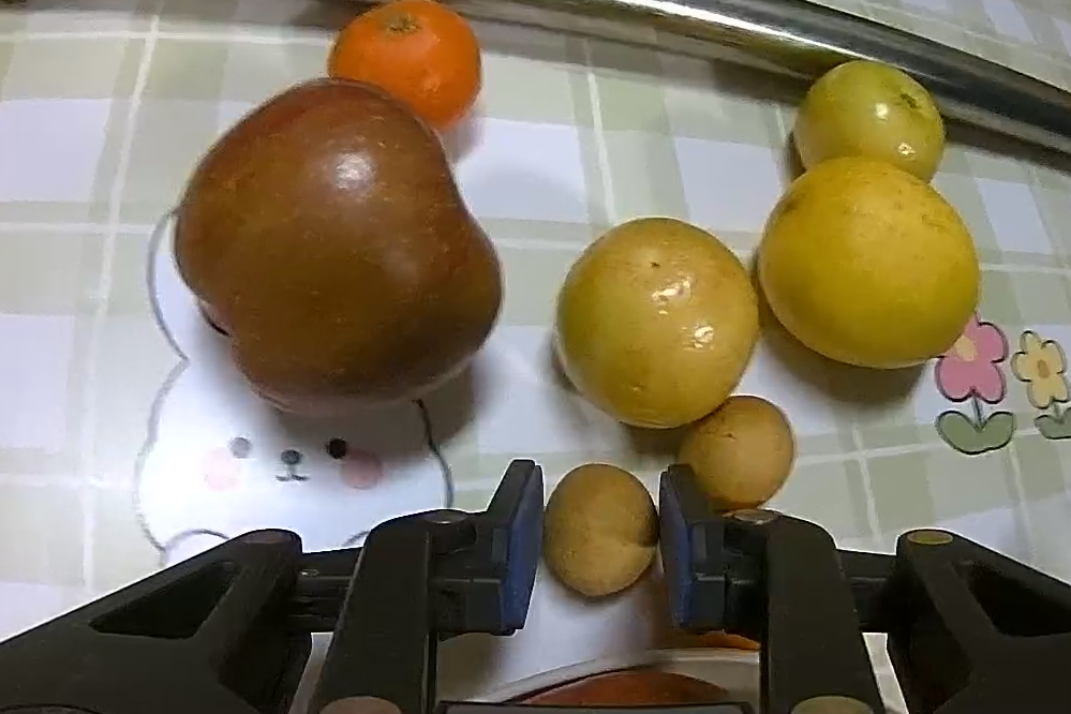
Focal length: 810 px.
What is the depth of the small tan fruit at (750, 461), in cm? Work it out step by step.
Physical span: about 2.4 cm
Edge pixels: (712, 414), (775, 492)
Apparent span = sqrt((775 - 712)^2 + (492 - 414)^2) = 100 px
Distance = focal length * physical span / apparent span = 810 * 2.4 / 100 = 19.4 cm
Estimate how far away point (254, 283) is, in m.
0.131
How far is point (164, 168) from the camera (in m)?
0.181
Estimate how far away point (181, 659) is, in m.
0.064
